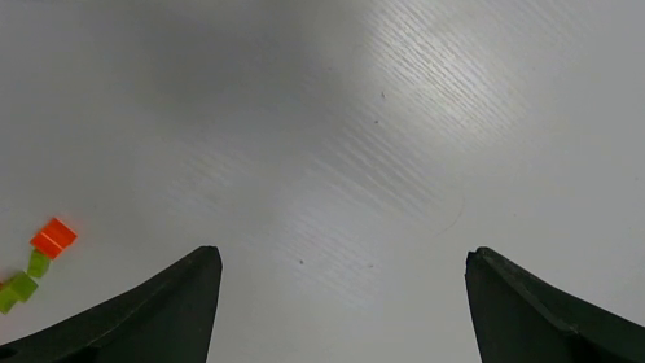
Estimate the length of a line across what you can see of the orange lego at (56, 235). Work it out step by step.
Real size ~ 1.9 cm
Endpoints: (42, 252), (66, 225)
Apparent size = sqrt((66 - 42)**2 + (252 - 225)**2) = 36 px
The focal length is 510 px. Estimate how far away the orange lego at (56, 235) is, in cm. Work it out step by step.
Distance = focal length * real size / apparent size = 510 * 1.9 / 36 = 26.9 cm
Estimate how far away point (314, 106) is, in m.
0.264
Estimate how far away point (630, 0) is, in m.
0.255
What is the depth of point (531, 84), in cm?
26.9
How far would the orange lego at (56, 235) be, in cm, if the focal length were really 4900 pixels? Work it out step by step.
Distance = focal length * real size / apparent size = 4900 * 1.9 / 36 = 258.6 cm
